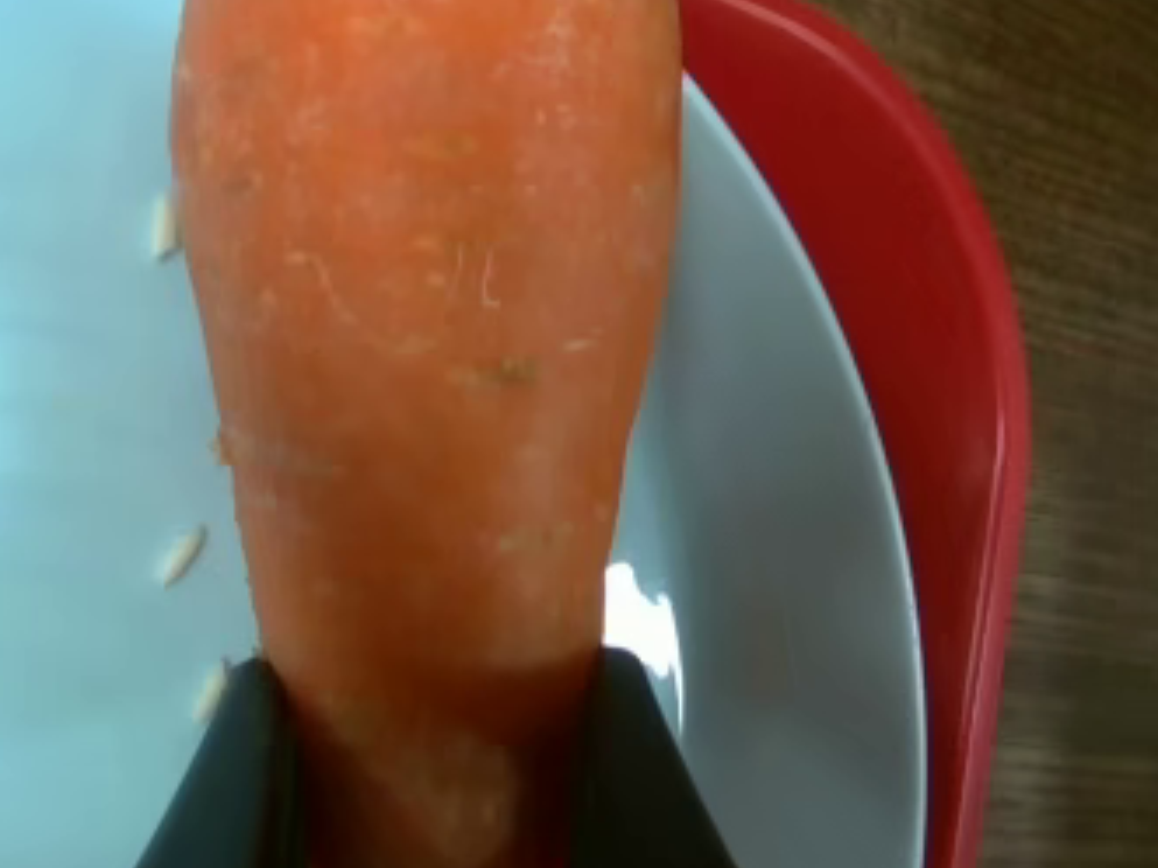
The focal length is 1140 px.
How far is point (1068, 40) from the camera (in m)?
0.17
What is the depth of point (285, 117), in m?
0.07
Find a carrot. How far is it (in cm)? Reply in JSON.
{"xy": [425, 71], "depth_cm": 6.8}
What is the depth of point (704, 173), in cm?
11.0
